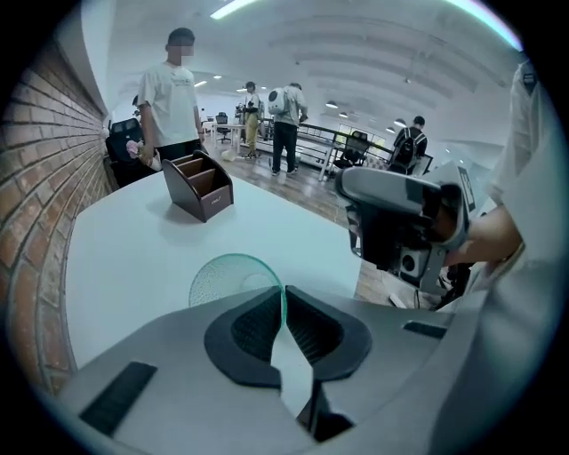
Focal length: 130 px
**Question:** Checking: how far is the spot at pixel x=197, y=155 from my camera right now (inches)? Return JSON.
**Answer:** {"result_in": 11.6}

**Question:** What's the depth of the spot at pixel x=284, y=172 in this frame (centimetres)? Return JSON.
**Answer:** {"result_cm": 271.2}

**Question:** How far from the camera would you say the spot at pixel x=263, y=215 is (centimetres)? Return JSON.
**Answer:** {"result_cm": 32.7}

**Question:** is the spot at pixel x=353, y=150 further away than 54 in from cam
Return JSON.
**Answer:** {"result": true}

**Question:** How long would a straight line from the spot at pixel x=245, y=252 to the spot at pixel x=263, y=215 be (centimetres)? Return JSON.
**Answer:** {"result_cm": 11.6}

